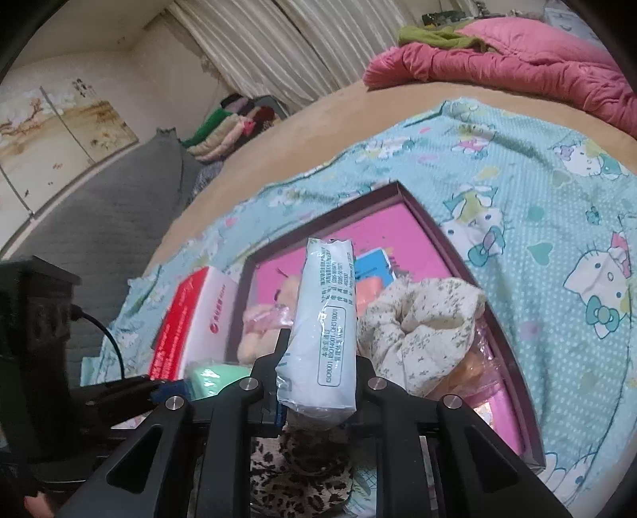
Along the camera's viewing axis, the tissue pack is 0.080 m out.
The breadth of the tissue pack is about 0.022 m.
